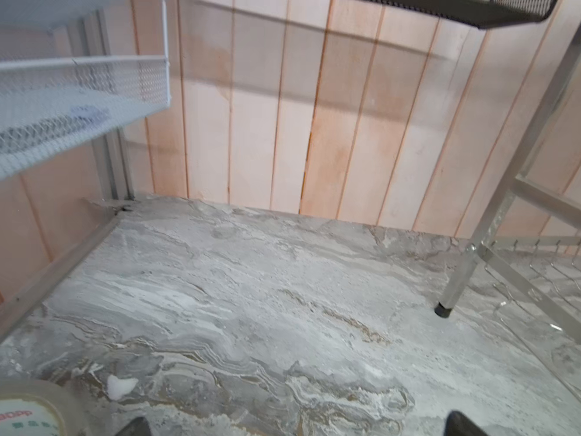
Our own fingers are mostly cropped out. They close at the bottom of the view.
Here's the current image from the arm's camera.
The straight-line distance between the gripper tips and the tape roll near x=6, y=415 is 0.177 m.
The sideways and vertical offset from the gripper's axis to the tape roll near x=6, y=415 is 0.160 m left and 0.056 m down.
